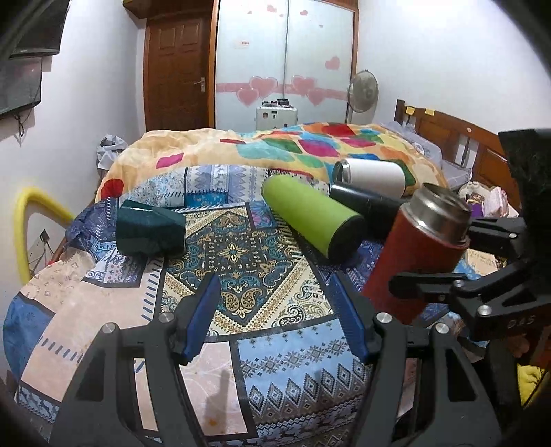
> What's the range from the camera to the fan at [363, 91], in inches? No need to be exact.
Approx. 58 inches.
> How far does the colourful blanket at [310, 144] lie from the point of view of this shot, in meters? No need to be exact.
Approx. 0.81 meters.
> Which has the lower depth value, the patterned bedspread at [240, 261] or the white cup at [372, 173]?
The patterned bedspread.
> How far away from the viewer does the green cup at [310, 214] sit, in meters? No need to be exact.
Approx. 0.25 meters.
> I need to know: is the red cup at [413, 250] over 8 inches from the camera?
No.
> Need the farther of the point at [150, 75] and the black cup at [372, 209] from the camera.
The point at [150, 75].
